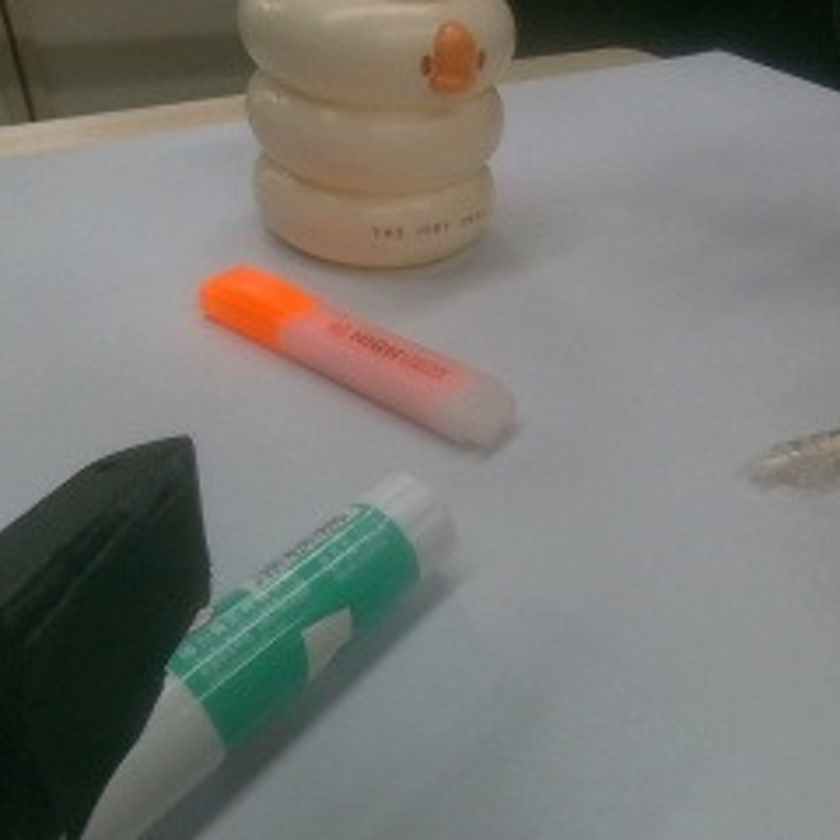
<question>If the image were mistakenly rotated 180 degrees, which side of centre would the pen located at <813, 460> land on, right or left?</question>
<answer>Left</answer>
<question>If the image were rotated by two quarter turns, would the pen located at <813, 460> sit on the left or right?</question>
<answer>Left</answer>
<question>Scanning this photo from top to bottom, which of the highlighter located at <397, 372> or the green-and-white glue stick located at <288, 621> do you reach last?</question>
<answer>The green-and-white glue stick</answer>
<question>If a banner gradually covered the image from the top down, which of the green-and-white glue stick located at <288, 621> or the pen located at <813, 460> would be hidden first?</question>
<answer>The pen</answer>
